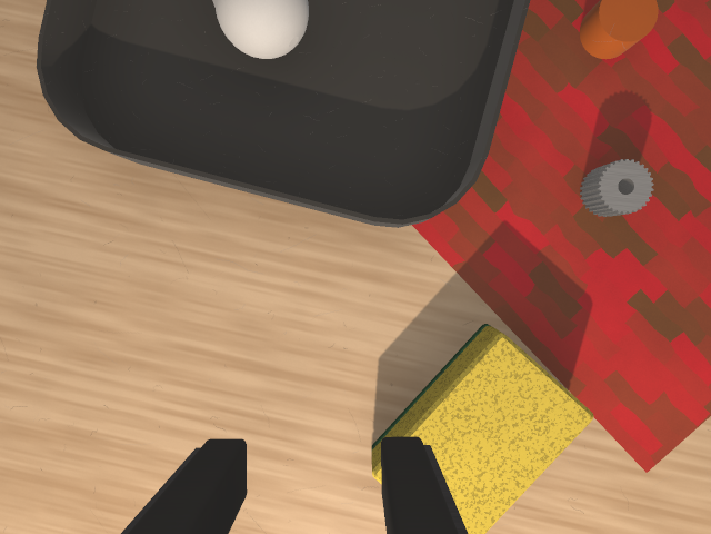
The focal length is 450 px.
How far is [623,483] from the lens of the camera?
10.71 inches

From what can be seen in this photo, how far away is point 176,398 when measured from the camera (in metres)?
0.277

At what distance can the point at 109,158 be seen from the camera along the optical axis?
272 mm

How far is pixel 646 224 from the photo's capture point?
10.46 inches

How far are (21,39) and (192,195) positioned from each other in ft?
0.458

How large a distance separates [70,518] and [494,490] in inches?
10.24

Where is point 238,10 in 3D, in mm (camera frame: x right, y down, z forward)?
(-58, -126, 220)

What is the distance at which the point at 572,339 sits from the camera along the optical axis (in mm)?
269

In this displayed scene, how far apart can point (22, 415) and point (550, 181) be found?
35.4cm

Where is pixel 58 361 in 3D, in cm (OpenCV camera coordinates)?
(-18.4, 5.8, 27.8)

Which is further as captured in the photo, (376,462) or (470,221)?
(470,221)

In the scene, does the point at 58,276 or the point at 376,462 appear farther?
the point at 58,276

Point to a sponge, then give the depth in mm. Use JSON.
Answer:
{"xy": [490, 425], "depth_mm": 238}

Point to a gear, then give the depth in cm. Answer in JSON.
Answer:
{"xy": [607, 193], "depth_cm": 24.4}

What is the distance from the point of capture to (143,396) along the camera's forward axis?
10.91 inches

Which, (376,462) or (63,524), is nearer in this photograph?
(376,462)

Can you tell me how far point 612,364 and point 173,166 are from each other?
276mm

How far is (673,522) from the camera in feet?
0.893

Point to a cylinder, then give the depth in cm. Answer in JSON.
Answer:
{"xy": [617, 26], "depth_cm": 24.0}

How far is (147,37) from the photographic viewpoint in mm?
266
